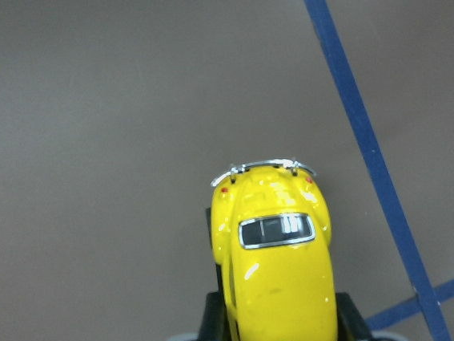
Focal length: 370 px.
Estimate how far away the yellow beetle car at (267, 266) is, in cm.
13.6
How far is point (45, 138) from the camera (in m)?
0.178
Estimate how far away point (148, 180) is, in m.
0.185
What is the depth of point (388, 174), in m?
0.197
